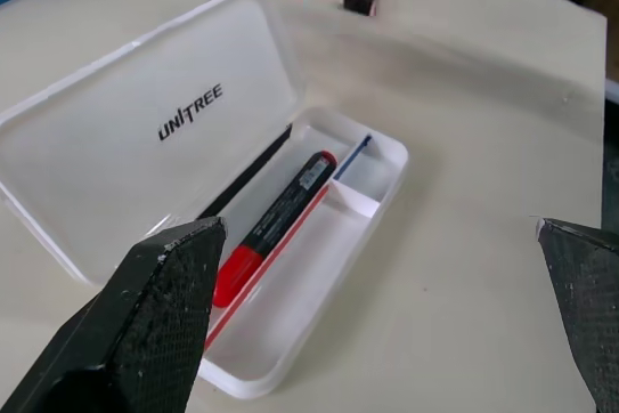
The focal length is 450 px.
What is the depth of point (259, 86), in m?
0.297
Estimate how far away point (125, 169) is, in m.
0.221
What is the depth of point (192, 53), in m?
0.248
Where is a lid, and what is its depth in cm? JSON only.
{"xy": [115, 155], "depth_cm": 21.6}
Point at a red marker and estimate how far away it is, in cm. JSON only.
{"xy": [246, 258], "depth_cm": 23.7}
